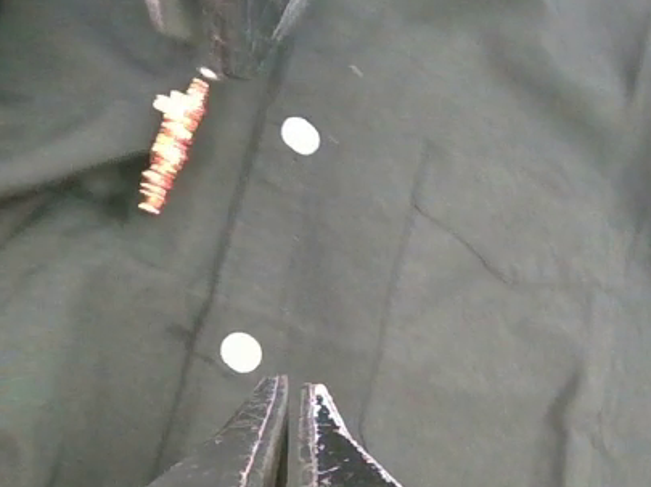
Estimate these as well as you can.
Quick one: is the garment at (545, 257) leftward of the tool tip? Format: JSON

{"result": false}

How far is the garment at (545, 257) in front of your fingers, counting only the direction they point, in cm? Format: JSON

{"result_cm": 9.9}

